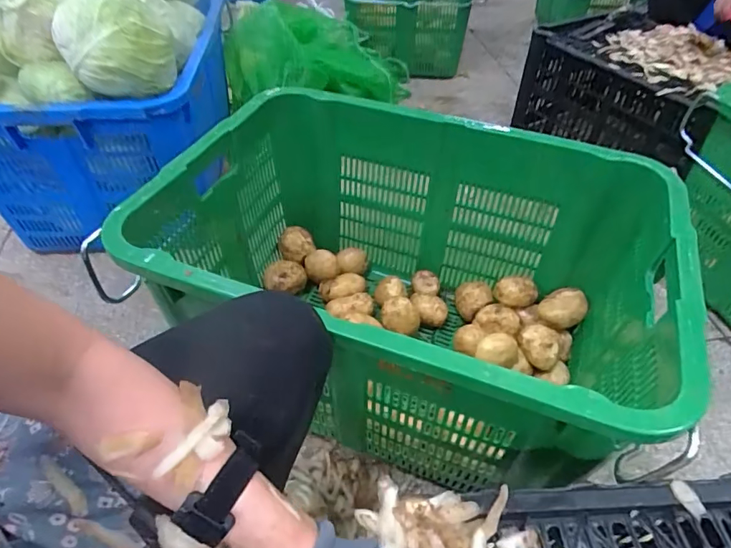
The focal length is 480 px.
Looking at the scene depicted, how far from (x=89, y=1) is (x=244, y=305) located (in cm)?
67.9

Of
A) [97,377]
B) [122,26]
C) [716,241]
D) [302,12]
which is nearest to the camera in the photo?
[97,377]

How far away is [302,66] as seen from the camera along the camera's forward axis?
1527 millimetres

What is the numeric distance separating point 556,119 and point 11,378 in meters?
1.745

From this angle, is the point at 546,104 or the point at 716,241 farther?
the point at 546,104

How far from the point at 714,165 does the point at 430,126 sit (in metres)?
0.591

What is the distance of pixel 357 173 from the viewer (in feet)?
3.128

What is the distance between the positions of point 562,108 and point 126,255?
59.70 inches

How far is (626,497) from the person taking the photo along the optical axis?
428 millimetres

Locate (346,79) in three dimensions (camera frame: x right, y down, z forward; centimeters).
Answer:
(-6.5, -66.6, 165.9)

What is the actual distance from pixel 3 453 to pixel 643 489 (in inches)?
21.11

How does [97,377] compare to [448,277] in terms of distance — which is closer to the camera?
[97,377]

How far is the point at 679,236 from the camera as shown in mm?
605

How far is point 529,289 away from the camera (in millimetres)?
889

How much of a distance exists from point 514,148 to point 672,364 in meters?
0.447

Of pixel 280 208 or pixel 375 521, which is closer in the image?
pixel 375 521

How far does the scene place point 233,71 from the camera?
1.362m

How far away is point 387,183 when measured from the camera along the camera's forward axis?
3.077 ft

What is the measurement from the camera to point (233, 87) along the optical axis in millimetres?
1405

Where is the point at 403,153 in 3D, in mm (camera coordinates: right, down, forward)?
(73, -230, 924)

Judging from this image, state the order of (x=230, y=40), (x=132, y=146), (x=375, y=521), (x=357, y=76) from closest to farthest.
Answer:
(x=375, y=521) < (x=132, y=146) < (x=230, y=40) < (x=357, y=76)

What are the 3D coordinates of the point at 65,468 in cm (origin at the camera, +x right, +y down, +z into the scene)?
(-22.2, 14.4, 34.8)

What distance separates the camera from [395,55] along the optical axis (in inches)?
78.79
